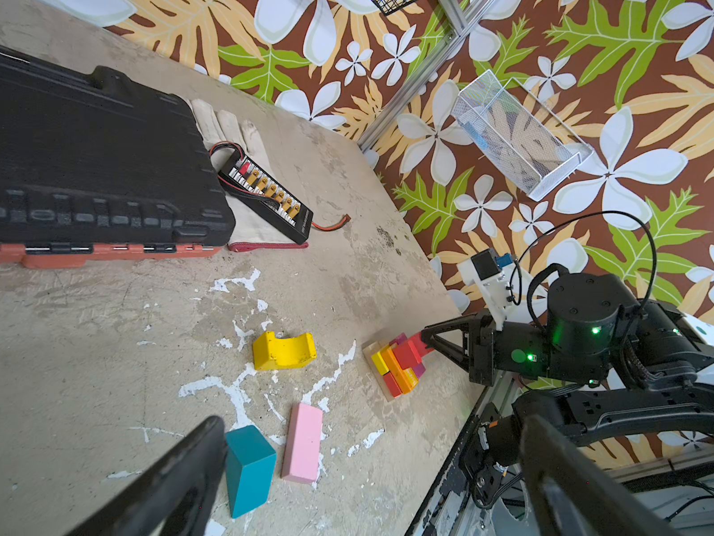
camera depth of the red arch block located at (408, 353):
40 cm
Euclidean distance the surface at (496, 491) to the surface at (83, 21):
85 cm
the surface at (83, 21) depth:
41 cm
